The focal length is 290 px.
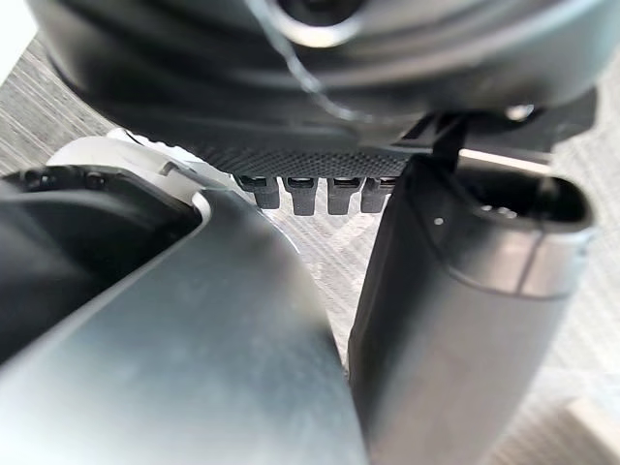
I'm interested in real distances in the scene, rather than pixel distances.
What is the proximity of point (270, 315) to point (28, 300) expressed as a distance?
8.0cm

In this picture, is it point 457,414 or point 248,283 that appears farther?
point 248,283

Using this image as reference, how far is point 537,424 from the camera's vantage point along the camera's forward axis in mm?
909

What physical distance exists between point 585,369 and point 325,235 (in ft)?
2.856

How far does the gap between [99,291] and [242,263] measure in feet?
0.224

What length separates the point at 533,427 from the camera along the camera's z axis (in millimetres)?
915

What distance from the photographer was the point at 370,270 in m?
0.080

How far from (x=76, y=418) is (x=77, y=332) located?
0.159ft

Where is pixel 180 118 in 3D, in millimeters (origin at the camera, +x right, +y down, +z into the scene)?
(-25, -22, 50)

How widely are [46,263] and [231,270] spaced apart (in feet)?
0.260

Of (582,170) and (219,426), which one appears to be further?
(582,170)

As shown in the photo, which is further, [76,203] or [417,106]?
[76,203]

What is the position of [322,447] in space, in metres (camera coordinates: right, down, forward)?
(0.000, 0.043, 0.062)

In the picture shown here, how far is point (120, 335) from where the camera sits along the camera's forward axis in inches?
3.69

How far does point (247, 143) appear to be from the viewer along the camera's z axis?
58mm

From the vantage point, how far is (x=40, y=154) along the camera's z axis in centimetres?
57.3

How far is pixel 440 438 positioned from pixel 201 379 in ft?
0.178

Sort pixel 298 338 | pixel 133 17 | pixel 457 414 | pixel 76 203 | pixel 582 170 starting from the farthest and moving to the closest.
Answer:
pixel 582 170 > pixel 76 203 > pixel 298 338 > pixel 457 414 > pixel 133 17

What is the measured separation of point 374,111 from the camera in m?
0.047

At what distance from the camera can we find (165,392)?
0.061 metres

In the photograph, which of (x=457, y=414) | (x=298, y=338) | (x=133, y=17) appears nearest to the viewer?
(x=133, y=17)

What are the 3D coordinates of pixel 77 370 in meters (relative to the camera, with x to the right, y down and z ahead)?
(-0.068, 0.034, 0.081)

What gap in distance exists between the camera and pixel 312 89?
4.4cm
